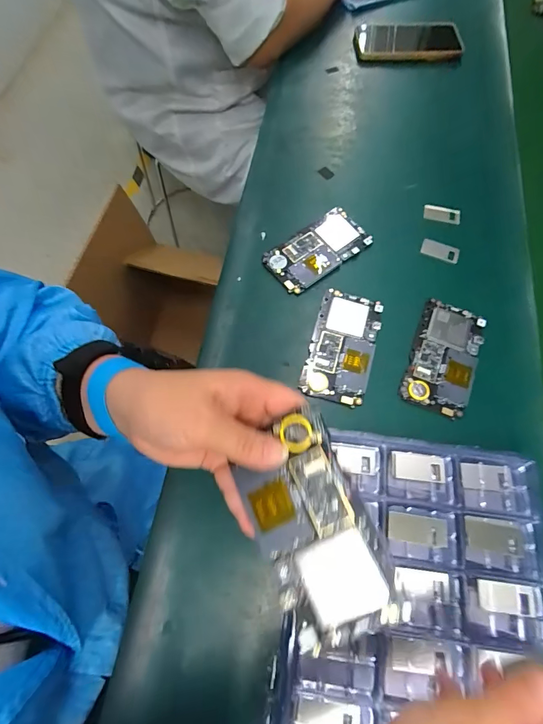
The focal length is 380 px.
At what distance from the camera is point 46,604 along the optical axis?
0.21 meters

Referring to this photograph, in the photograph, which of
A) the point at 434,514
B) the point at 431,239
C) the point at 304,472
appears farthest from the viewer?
the point at 431,239

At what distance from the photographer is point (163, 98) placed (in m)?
0.69

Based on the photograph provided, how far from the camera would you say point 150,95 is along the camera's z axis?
0.70 meters

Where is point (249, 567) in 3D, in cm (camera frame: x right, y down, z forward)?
(-1.9, 17.7, 32.7)

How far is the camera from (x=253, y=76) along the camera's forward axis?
0.71 meters

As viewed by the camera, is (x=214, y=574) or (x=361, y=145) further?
(x=361, y=145)

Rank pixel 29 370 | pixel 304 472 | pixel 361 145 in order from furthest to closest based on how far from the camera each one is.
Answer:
pixel 361 145 → pixel 29 370 → pixel 304 472

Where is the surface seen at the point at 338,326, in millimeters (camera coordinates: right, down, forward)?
(72, -39, 408)

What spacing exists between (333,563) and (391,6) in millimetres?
857

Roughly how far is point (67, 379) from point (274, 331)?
218 millimetres

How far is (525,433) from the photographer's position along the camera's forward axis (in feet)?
1.36

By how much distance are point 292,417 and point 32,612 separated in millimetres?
175

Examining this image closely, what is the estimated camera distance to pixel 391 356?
1.307 ft

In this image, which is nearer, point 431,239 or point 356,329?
point 356,329

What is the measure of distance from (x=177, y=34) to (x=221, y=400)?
0.66m

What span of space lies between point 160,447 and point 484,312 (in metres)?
0.37

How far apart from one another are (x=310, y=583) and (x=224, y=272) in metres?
0.33

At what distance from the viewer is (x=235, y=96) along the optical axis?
0.73 m

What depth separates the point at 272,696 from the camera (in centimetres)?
29.1

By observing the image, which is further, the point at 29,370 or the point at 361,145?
the point at 361,145

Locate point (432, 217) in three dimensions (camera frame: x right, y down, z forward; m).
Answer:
(0.203, -0.182, 0.476)

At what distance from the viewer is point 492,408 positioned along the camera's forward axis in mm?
426
